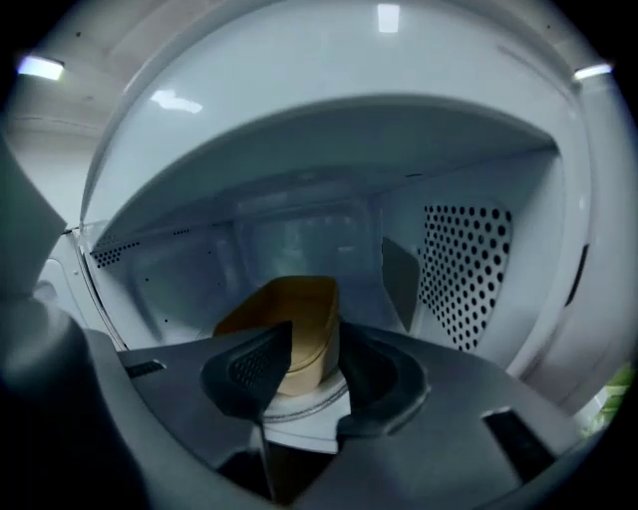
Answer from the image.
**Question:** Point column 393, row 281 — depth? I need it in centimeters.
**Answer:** I'd say 16.4 centimeters.

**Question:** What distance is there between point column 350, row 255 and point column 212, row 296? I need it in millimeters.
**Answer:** The distance is about 280 millimeters.

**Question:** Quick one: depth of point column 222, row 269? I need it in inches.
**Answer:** Somewhere near 11.3 inches.

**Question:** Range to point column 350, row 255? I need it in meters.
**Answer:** It's roughly 0.280 meters from the lens.

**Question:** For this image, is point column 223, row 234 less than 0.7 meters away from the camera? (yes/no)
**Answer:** yes

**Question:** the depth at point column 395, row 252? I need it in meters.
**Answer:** Maybe 0.153 meters.

